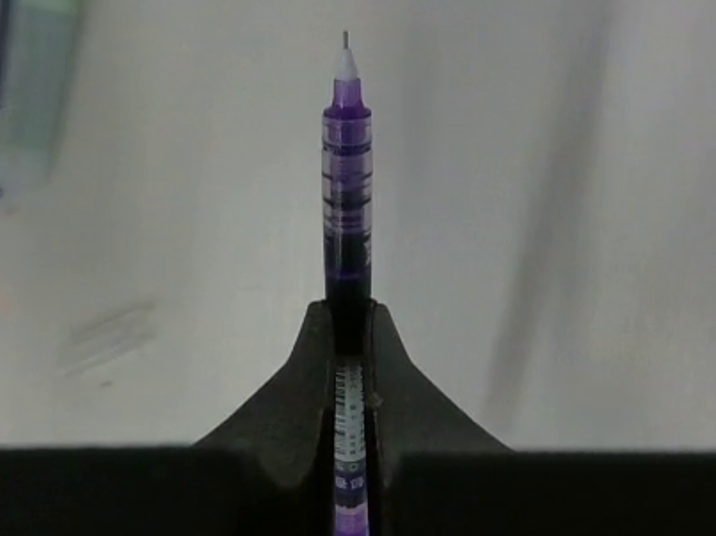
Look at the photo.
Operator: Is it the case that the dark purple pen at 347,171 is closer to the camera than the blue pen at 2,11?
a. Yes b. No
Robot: a
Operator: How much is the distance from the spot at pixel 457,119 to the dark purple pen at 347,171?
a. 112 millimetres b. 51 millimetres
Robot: a
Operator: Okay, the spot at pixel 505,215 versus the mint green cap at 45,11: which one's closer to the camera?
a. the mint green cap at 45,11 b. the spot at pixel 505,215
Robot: b
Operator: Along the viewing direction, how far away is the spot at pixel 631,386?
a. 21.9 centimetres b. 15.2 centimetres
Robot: a
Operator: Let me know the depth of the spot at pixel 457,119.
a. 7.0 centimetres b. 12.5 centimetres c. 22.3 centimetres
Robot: c
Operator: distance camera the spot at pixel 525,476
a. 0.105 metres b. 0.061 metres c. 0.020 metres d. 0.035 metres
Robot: d
